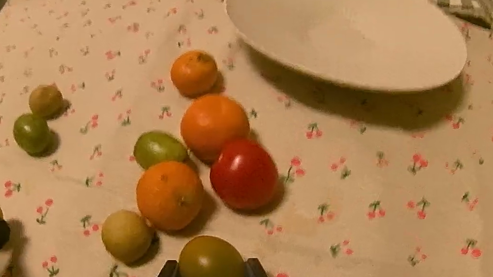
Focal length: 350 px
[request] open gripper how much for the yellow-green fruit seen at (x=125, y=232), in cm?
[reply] 2.7 cm
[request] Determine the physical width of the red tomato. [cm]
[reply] 3.8 cm
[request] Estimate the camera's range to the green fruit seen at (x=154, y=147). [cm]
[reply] 20.4 cm
